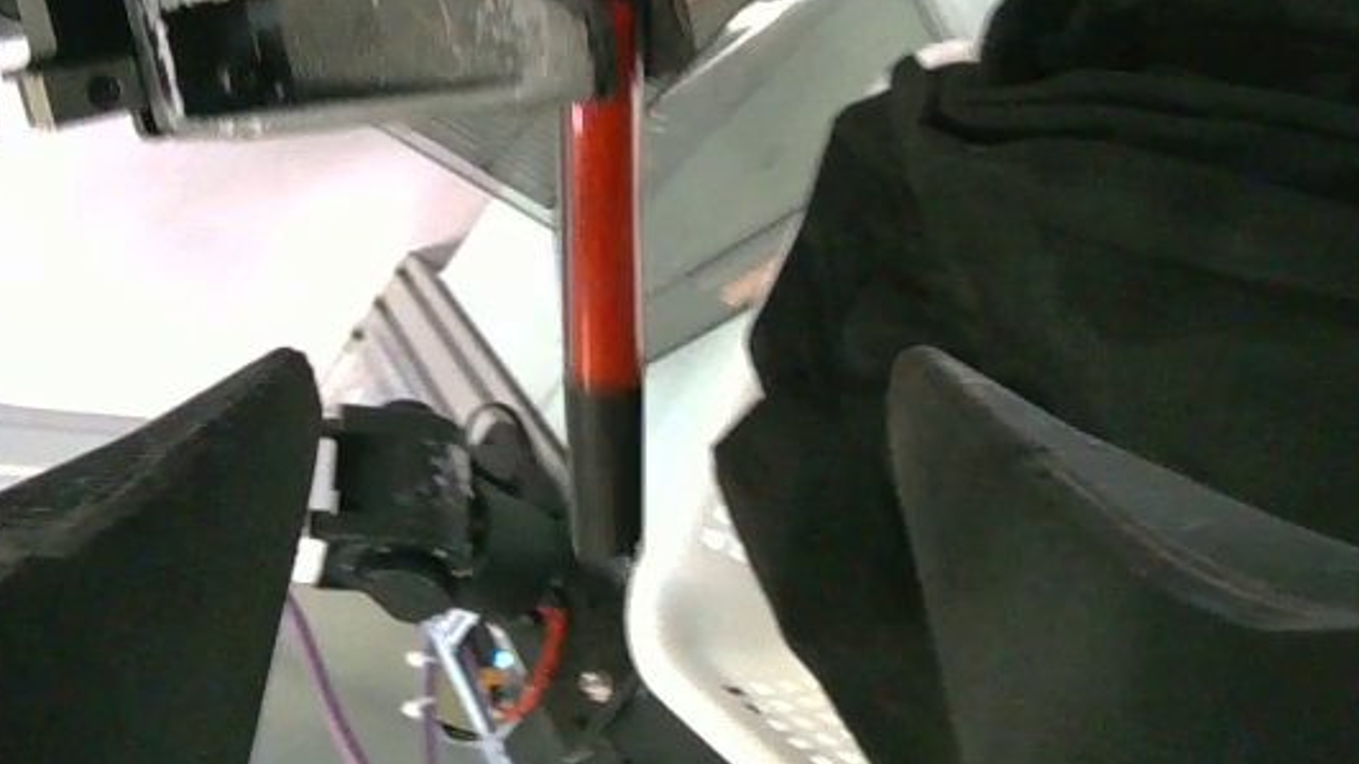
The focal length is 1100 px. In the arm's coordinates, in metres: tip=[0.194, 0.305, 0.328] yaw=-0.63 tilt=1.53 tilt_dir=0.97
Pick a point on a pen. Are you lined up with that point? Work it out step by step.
Pen: at (604, 241)
Spot straight below the gripper: (1312, 745)
Gap right in the picture ≈ -0.004 m
Gap up in the picture ≈ 0.027 m
Picture right, in the arm's axes = (cos(yaw), sin(yaw)) = (cos(-0.63), sin(-0.63)) = (0.808, -0.589)
Picture up, in the arm's axes = (-sin(yaw), cos(yaw)) = (0.589, 0.808)
Move = gap right · picture right + gap up · picture up = -0.004 · (0.808, -0.589) + 0.027 · (0.589, 0.808) = (0.013, 0.024) m
Goal = tip + move = (0.194, 0.305) + (0.013, 0.024) = (0.207, 0.329) m
Length of the move = √(0.013² + 0.024²) = 0.027 m
Lined up (within 0.02 m)? 0.027 ≥ 0.02, so no
